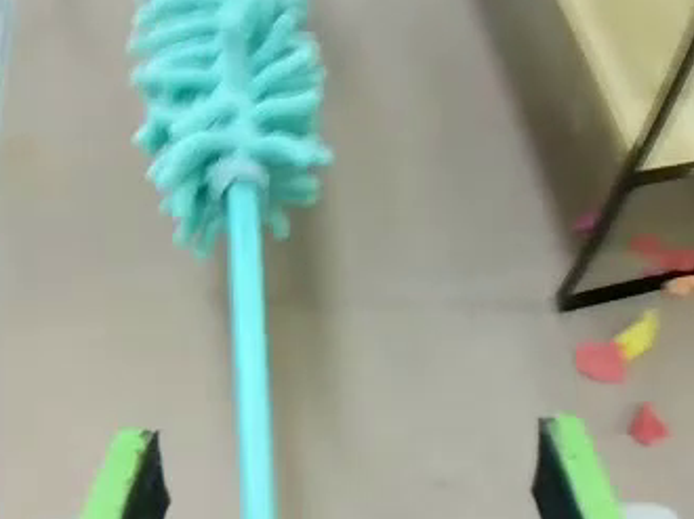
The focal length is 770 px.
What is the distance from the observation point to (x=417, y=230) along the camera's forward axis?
20.11 inches

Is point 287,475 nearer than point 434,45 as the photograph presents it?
Yes

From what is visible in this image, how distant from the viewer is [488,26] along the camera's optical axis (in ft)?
1.909

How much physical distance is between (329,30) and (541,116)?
0.610ft

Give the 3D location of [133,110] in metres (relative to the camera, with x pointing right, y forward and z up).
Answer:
(-0.169, 0.587, 0.119)

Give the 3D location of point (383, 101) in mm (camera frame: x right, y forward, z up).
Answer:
(28, 561, 116)

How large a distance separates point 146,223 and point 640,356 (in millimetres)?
348

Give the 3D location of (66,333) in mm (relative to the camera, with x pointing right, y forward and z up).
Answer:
(-194, 507, -53)

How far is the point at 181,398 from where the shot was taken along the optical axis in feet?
1.567

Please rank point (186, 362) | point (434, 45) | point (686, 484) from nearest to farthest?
point (686, 484), point (186, 362), point (434, 45)

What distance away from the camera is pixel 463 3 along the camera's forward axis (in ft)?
1.953

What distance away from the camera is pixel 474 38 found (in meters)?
0.577

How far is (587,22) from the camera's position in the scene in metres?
0.369

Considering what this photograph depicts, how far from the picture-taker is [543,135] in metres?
0.531

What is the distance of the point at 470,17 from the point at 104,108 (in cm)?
30.5

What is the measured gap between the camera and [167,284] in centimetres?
51.6

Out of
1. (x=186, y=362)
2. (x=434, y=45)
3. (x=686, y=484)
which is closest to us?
(x=686, y=484)

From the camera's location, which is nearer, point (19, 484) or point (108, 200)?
point (19, 484)

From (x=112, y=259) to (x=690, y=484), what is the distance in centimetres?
41.1

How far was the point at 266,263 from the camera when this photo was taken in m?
0.513

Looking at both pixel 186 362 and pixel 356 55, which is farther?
pixel 356 55

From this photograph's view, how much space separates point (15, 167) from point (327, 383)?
0.314 meters

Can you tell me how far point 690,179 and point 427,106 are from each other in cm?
19.8
